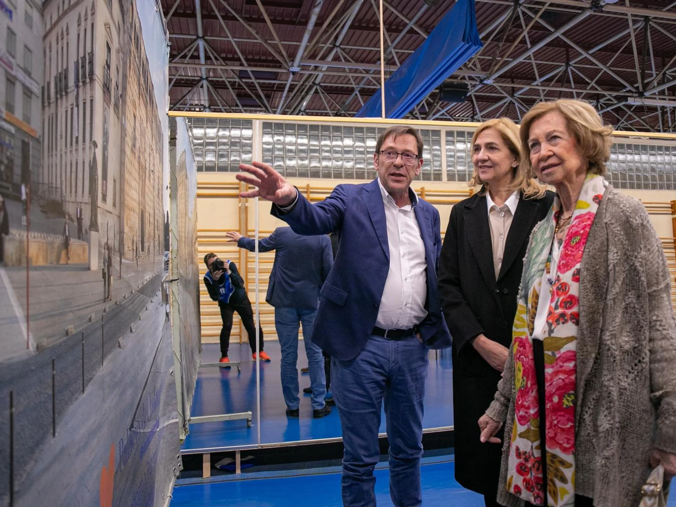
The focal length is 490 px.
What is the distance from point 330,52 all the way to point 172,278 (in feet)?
25.2

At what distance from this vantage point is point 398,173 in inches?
73.7

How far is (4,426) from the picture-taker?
0.49m

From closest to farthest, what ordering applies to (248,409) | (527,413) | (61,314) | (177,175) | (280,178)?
(61,314)
(527,413)
(280,178)
(177,175)
(248,409)

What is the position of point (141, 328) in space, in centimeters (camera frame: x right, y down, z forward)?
(-54, 20, 135)

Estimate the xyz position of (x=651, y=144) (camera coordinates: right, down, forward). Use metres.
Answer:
(2.47, -0.86, 3.79)

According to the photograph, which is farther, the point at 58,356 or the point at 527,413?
the point at 527,413

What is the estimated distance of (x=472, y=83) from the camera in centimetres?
1041

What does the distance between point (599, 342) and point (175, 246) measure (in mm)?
2142

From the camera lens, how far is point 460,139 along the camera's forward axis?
4.09 m

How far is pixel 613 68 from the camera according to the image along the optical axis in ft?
33.4

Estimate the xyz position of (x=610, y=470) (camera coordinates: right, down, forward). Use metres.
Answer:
(0.61, 0.48, 1.07)

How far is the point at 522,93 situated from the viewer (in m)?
11.3

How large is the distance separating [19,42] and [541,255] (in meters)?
1.23

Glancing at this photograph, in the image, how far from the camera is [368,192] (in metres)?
1.91

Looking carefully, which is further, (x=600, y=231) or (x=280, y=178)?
(x=280, y=178)

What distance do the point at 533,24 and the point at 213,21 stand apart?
18.4 feet

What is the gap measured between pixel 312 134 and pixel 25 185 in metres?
3.82

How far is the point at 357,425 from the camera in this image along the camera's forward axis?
1.77 meters

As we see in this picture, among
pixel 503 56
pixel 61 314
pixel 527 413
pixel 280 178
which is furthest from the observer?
pixel 503 56

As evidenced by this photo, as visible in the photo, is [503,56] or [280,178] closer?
[280,178]

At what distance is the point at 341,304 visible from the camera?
1.77 metres

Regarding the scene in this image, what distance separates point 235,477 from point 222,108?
10.6 m
